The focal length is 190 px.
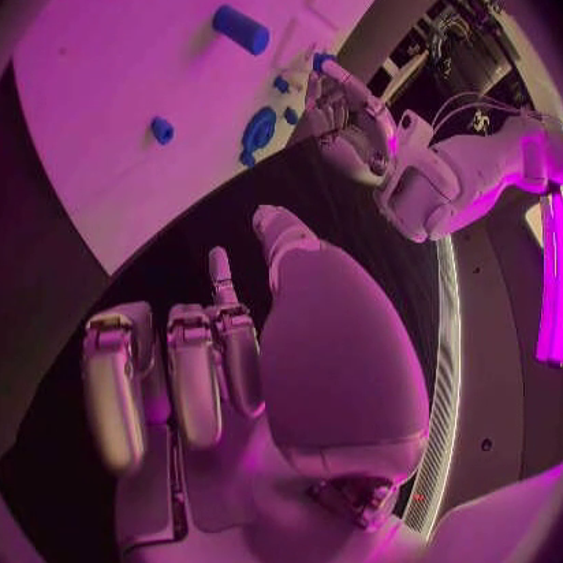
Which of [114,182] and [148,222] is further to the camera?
[148,222]

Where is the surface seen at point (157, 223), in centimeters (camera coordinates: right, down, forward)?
(-15.9, -6.1, 20.1)

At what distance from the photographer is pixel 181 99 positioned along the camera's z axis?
10.1 centimetres

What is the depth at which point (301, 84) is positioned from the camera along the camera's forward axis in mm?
217

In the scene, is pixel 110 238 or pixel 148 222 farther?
pixel 148 222

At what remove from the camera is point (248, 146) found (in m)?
0.241

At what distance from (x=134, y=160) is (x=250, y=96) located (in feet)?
0.469

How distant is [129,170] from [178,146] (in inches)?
2.09

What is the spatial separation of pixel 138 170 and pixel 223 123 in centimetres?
10.5

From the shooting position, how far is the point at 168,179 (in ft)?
0.536

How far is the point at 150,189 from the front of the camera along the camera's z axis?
14.7cm

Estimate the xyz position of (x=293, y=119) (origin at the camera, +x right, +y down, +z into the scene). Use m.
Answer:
(0.022, -0.221, 0.269)

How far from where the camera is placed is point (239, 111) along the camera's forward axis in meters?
0.180

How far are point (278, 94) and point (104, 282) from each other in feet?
1.026

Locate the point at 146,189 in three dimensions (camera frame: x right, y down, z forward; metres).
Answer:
(-0.130, -0.073, 0.142)

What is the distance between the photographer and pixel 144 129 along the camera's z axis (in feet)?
0.303

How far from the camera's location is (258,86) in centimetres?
16.9

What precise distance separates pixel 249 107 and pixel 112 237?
0.645 ft

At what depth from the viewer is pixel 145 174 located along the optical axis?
127 millimetres
